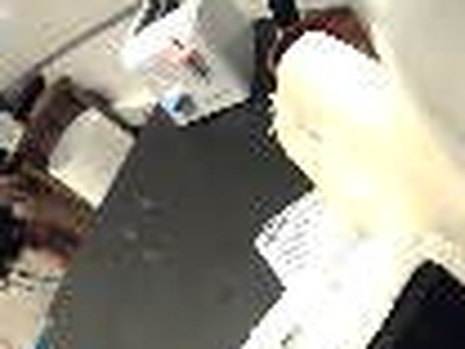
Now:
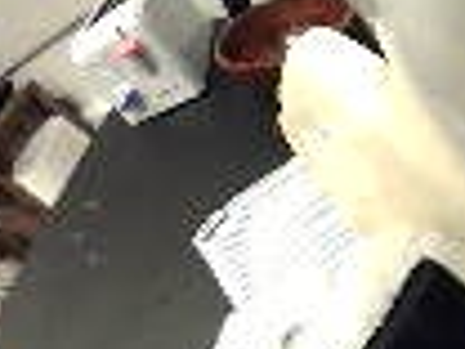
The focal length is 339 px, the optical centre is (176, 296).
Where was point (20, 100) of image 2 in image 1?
[52, 95]
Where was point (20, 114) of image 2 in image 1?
[53, 108]
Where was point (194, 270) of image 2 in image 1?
[255, 270]
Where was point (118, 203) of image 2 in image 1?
[173, 203]
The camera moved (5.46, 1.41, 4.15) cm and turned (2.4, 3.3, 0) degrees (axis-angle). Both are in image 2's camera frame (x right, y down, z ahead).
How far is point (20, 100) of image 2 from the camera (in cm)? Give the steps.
In image 1: (52, 95)
Lens distortion: too large to triangulate
Depth ≈ 109.5 cm
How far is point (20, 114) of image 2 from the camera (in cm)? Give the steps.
In image 1: (53, 108)
Lens distortion: too large to triangulate
Depth ≈ 111.9 cm
